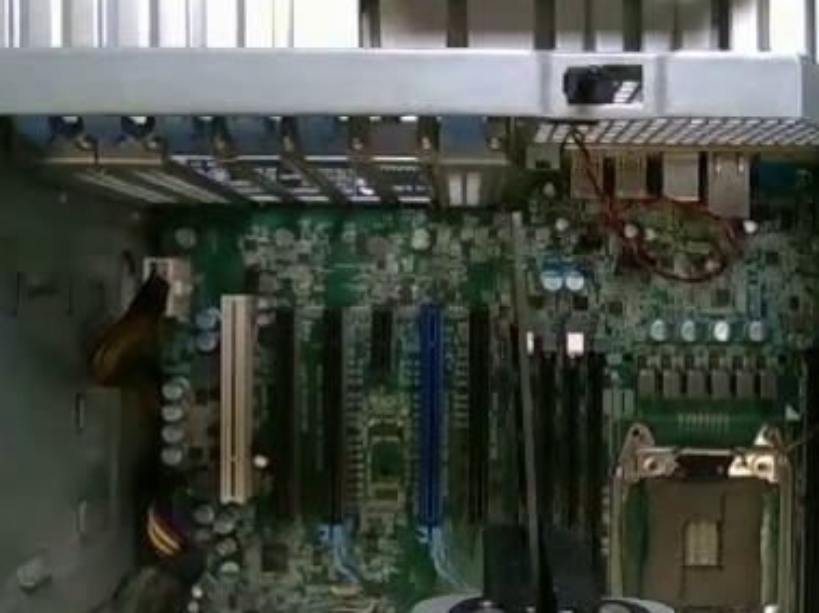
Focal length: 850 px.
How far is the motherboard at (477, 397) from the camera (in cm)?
36.1
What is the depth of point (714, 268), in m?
0.360
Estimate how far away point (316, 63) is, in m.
0.212
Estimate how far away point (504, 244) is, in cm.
36.6
